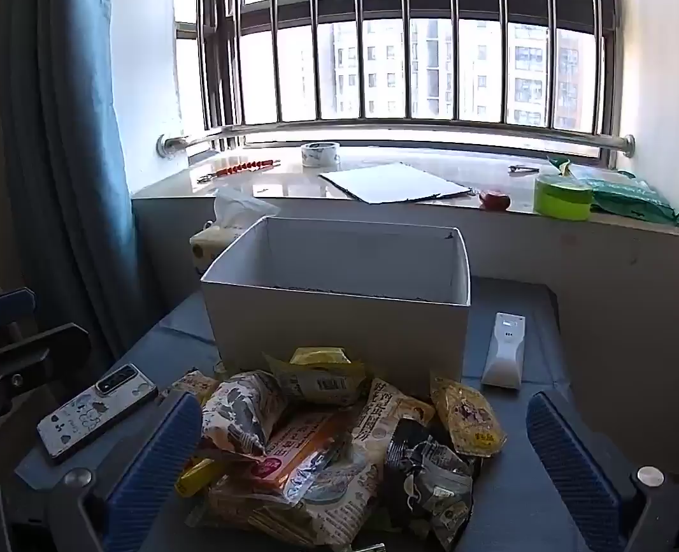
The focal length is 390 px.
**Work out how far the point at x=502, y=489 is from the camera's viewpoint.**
The camera is 28.9 centimeters from the point at x=502, y=489.

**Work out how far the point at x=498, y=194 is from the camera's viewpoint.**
The camera is 58.2 centimeters from the point at x=498, y=194.

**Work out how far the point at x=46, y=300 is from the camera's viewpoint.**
The camera is 80.8 centimeters from the point at x=46, y=300.

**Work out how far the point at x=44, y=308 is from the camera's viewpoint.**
The camera is 83.5 centimeters from the point at x=44, y=308.

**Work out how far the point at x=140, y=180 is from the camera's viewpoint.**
The camera is 89.3 centimeters from the point at x=140, y=180.

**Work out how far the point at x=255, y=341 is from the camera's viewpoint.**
The camera is 43.9 centimeters from the point at x=255, y=341.

